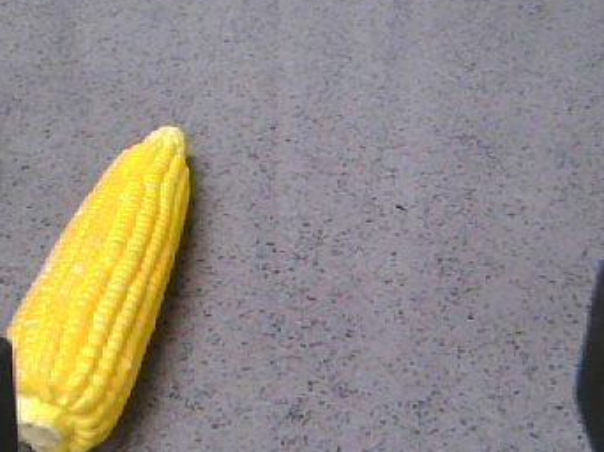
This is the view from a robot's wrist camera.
Measured across, the corn at column 82, row 322 comes to 5 centimeters.
The picture puts the corn at column 82, row 322 at a depth of 32 centimeters.
